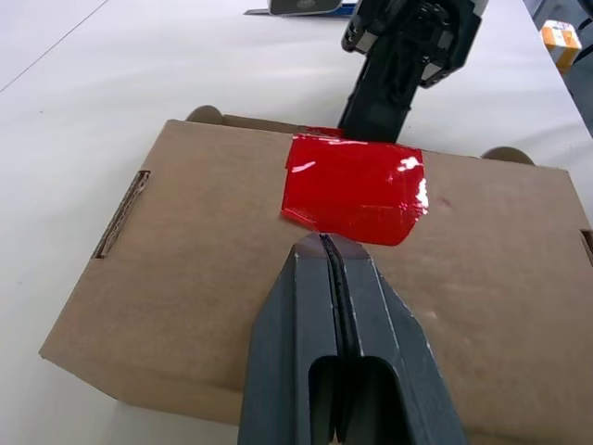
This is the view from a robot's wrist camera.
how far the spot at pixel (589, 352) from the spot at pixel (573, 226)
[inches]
Approximately 1.7 inches
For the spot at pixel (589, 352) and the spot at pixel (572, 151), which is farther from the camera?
The spot at pixel (572, 151)
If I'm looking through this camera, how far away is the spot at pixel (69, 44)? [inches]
Approximately 13.7 inches
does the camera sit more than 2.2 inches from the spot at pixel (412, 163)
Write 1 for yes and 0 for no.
1
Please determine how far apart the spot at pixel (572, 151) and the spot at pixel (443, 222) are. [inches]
Approximately 8.6 inches
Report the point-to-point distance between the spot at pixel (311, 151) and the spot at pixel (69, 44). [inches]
Approximately 13.6 inches
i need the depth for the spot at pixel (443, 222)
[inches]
Approximately 4.5 inches
